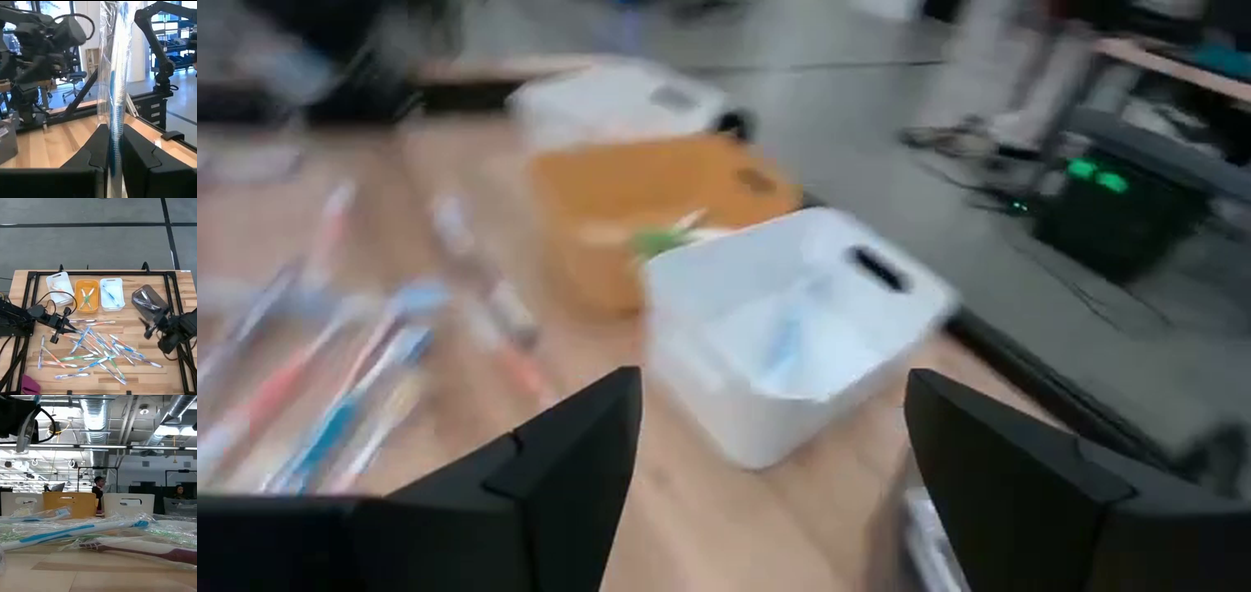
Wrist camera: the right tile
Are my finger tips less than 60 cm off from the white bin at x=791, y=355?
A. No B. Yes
B
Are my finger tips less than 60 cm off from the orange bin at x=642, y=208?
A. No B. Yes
B
